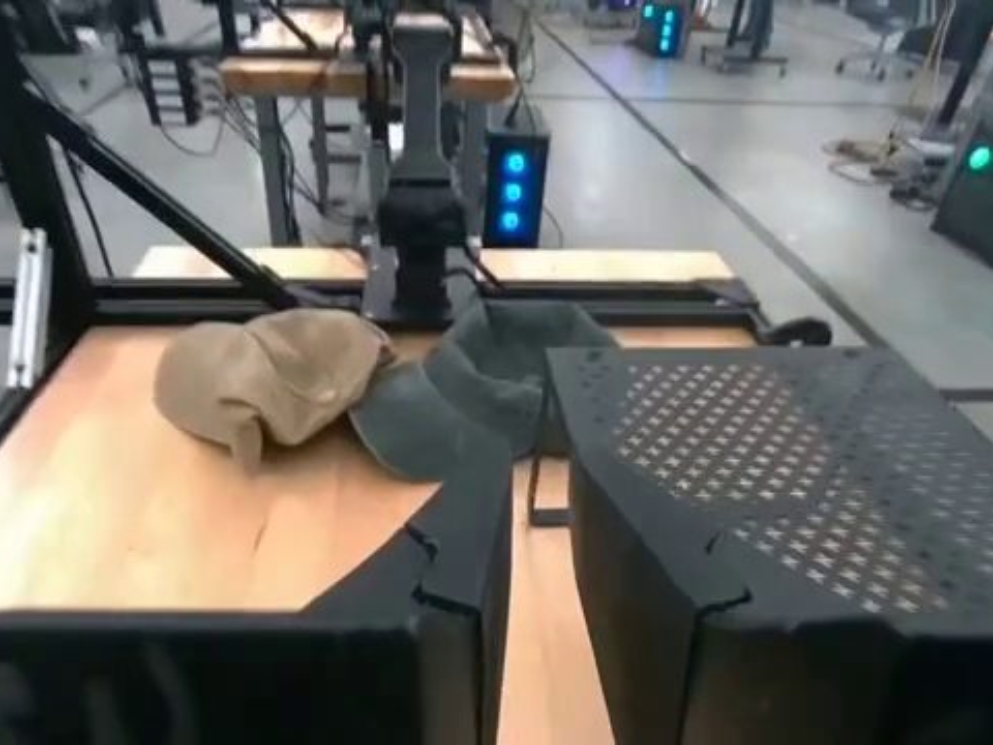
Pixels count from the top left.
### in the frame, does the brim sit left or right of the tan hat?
Right

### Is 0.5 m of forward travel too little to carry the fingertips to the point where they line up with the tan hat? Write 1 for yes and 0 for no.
0

